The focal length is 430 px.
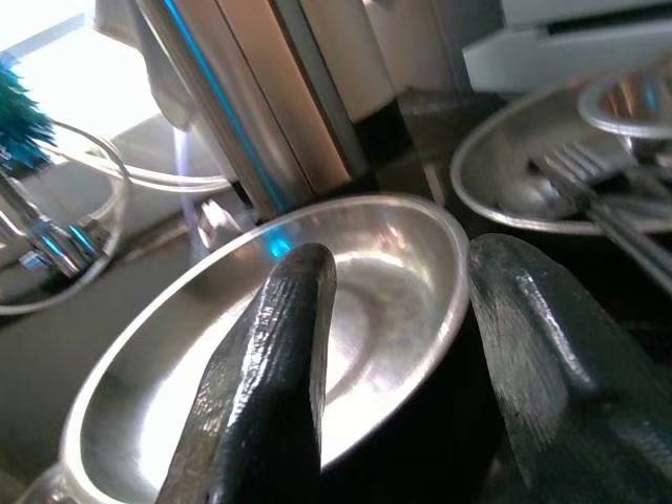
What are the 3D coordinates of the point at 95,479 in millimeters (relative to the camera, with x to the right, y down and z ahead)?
(-86, 84, 147)

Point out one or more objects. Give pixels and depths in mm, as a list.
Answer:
- pan (362,328): 193 mm

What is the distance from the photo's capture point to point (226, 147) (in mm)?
324

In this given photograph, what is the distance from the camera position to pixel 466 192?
19.6 cm

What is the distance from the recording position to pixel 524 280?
0.234 ft

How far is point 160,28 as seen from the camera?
28.0cm

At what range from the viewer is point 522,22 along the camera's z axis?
15.20 inches

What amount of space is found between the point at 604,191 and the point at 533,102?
92mm

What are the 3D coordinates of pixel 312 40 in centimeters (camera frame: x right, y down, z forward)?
(-1.6, -14.9, 29.7)

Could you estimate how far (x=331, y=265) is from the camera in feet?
0.283

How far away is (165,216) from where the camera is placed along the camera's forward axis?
543mm

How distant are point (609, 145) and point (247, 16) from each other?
0.233 meters

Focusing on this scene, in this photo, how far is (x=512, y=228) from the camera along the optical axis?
177 mm

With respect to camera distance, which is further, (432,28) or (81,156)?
(432,28)

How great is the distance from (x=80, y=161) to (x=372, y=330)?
40.0 centimetres

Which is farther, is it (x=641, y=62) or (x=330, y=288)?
(x=641, y=62)

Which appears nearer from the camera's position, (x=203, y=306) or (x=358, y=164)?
(x=203, y=306)

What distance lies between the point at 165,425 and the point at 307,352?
0.534ft
